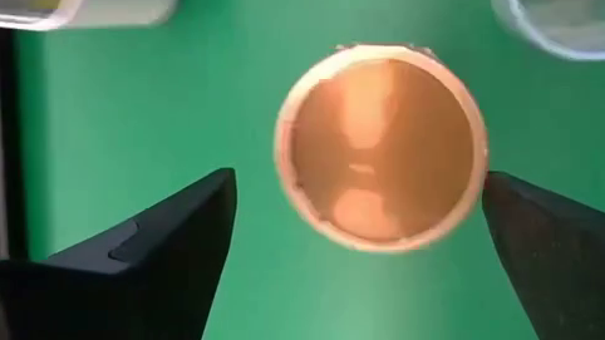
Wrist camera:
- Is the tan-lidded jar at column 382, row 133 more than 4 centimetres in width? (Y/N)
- Y
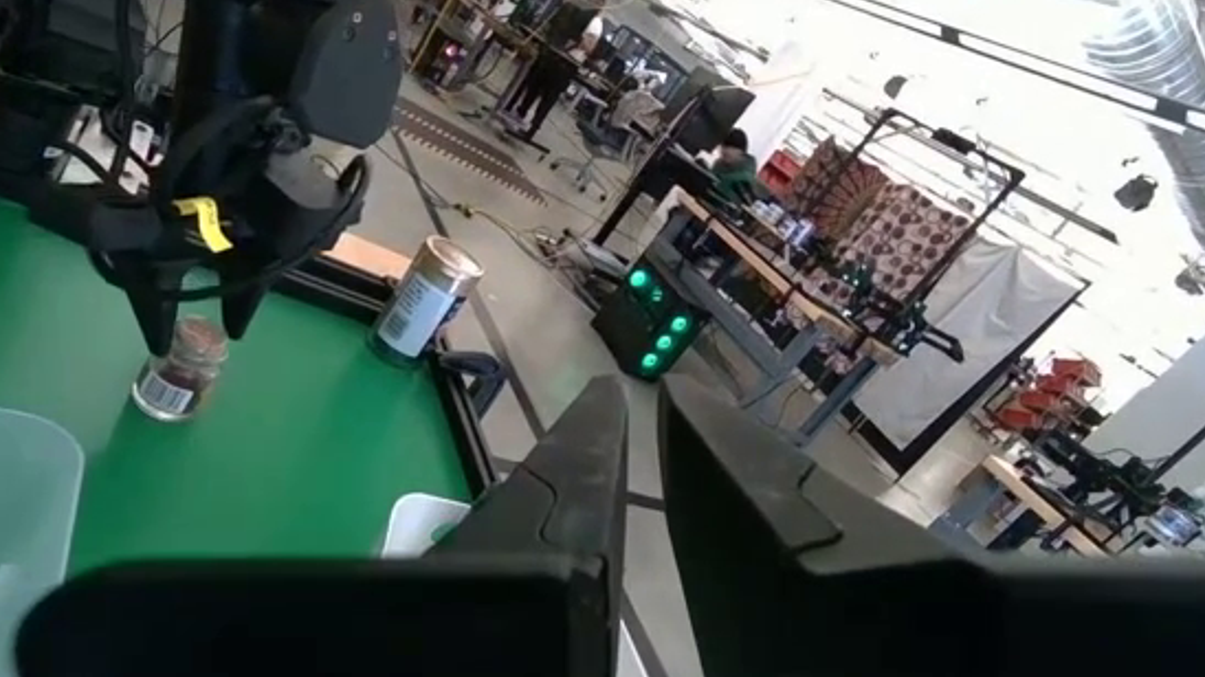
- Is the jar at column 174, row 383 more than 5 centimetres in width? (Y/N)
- N
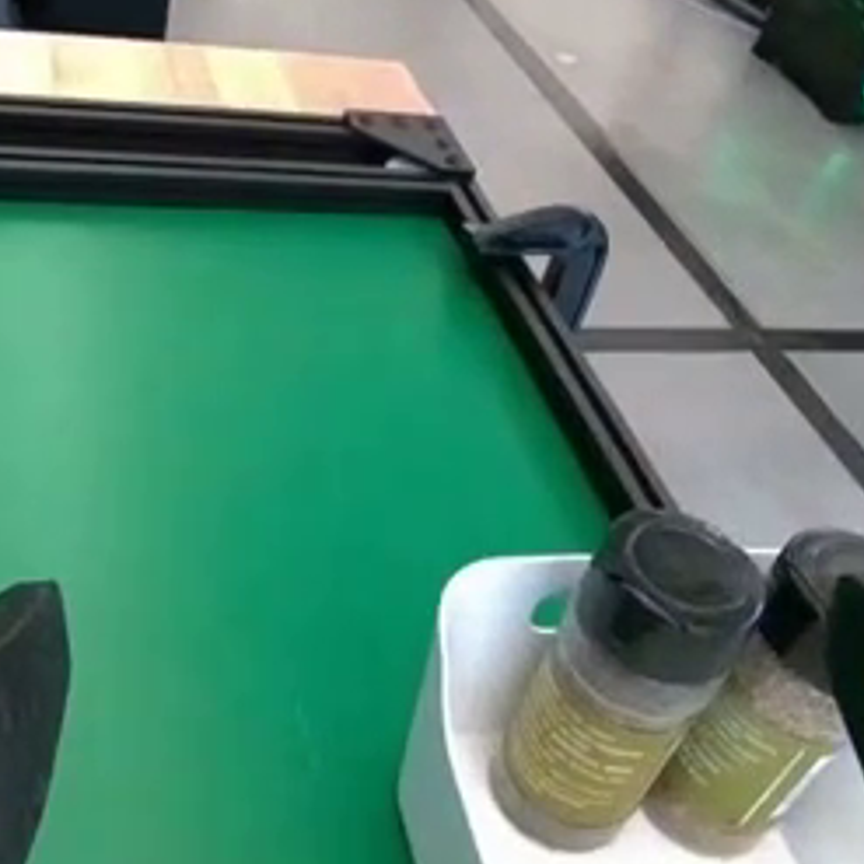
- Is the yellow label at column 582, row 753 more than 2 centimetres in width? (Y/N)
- Y
